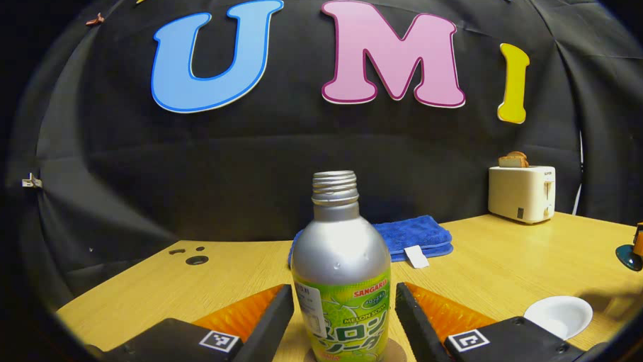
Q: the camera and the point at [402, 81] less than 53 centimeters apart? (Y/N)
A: Y
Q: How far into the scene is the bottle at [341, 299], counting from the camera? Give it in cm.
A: 10.2 centimeters
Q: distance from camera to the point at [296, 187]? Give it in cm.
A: 46.5 centimeters
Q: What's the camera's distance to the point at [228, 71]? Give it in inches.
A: 15.2 inches
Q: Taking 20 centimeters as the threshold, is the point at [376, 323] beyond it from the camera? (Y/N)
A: N
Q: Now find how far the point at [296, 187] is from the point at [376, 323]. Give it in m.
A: 0.376 meters
